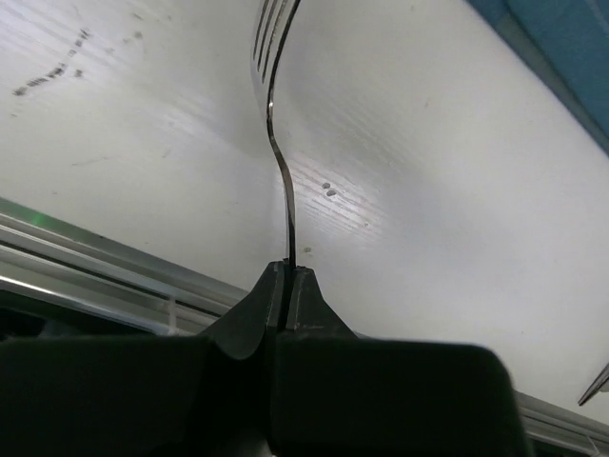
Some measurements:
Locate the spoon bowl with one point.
There isn't a spoon bowl in this view.
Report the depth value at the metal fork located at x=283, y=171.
177 mm
